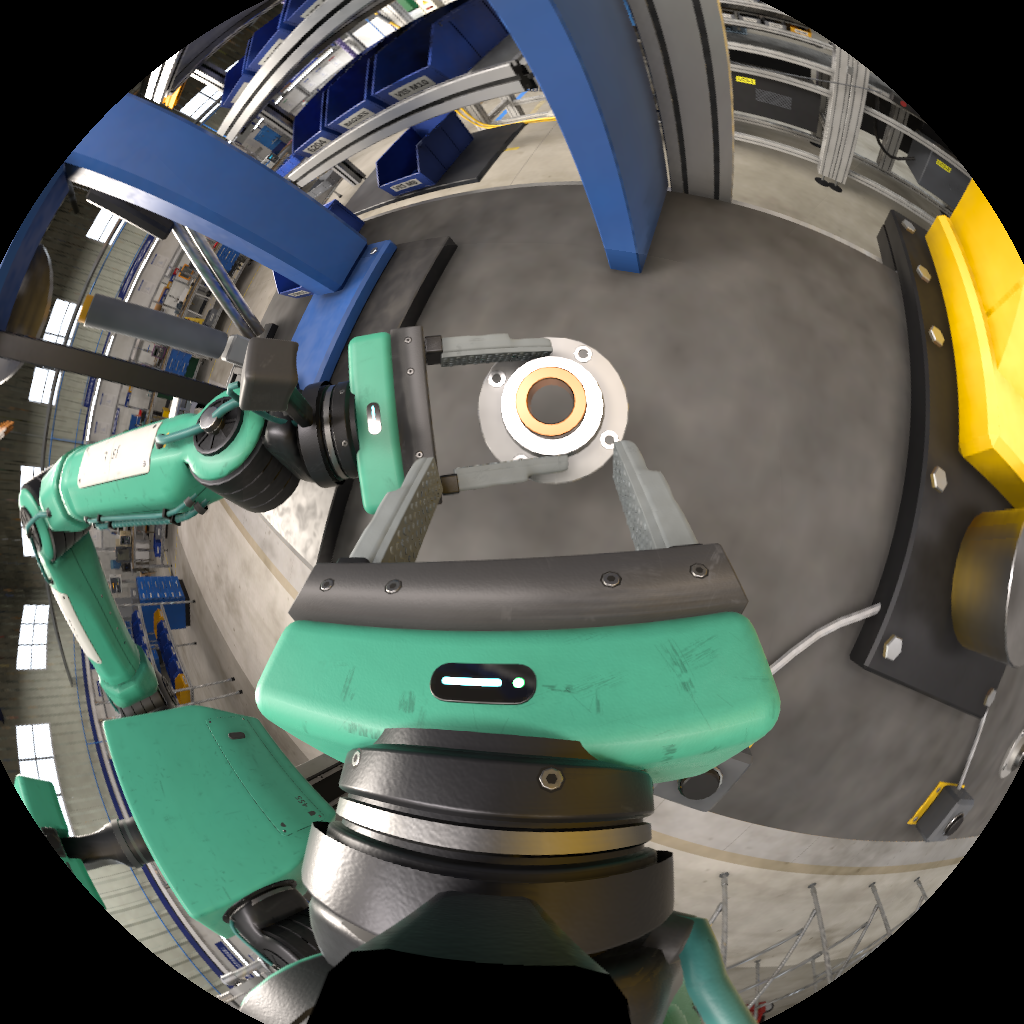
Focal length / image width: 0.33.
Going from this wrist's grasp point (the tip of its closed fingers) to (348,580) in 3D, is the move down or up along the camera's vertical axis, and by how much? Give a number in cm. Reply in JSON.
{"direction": "down", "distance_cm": 4.0}

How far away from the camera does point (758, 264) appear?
258mm

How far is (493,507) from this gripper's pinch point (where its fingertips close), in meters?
0.215

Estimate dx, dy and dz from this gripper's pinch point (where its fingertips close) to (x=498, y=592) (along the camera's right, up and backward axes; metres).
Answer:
(-0.009, -0.040, 0.091)

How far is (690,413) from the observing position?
11.67 inches

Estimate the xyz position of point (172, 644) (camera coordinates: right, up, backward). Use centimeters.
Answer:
(-388.5, -151.6, -232.2)

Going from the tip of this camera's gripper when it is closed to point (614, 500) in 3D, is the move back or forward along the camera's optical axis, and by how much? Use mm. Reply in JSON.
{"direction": "forward", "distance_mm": 160}

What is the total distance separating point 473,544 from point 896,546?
0.468 m

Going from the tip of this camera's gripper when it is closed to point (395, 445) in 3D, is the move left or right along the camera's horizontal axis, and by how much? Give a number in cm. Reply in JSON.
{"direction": "left", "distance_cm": 7.3}

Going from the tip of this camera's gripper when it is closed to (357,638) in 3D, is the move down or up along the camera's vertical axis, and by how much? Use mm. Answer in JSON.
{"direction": "down", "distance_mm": 49}

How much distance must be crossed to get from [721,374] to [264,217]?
63.0cm

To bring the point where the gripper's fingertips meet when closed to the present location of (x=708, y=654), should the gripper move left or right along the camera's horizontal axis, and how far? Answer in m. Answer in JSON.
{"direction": "right", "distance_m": 0.030}

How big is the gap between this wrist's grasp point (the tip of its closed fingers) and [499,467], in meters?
0.053

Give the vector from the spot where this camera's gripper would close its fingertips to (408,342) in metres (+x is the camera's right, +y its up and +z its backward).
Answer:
(-0.067, 0.079, -0.018)

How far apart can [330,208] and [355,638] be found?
2.956 ft

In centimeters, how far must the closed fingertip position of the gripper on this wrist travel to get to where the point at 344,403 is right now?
10.8

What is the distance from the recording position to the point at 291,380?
0.108 m

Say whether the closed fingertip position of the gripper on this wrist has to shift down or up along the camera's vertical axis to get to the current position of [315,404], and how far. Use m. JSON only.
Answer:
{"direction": "up", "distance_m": 0.039}

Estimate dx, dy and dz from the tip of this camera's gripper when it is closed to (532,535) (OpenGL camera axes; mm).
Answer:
(16, -47, -192)

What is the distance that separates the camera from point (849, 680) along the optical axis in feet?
0.658
